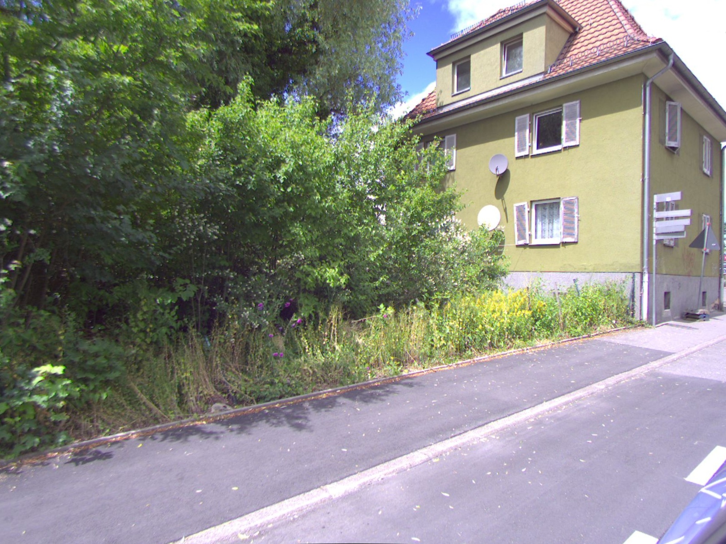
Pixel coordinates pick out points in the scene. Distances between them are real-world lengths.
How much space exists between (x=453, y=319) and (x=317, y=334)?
228cm

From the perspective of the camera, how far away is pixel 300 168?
6337mm

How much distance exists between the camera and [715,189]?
1682 centimetres

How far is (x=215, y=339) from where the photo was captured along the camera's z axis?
687cm

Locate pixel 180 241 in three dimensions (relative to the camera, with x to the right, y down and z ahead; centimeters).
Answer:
(-232, -37, 567)

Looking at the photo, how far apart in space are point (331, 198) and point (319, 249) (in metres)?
0.76

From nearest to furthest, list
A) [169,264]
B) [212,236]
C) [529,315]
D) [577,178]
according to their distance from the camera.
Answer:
[169,264], [212,236], [529,315], [577,178]

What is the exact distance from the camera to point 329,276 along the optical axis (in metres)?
6.06

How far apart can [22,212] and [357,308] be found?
4.71 m

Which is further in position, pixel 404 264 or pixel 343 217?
pixel 404 264

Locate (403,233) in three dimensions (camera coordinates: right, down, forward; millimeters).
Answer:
(791, -725, 8900)

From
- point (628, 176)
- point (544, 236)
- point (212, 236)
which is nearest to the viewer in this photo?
point (212, 236)

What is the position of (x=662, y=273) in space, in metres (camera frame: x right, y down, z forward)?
(8.48, 0.03, 12.97)

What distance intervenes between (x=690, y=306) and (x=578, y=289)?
626 cm

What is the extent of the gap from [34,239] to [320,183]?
11.6 ft

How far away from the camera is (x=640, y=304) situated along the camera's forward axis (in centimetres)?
1204

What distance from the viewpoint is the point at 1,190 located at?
11.0ft

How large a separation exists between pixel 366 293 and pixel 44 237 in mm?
4225

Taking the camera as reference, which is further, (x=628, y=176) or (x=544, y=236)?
(x=544, y=236)

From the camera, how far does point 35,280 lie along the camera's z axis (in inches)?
200

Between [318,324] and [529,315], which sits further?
[529,315]

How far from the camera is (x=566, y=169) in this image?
13.5 metres

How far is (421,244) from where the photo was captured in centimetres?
844
